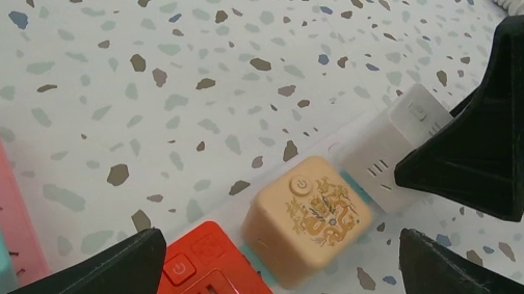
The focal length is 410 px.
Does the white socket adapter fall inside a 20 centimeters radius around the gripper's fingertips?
Yep
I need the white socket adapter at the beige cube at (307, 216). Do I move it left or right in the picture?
Left
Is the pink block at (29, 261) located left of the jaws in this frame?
Yep
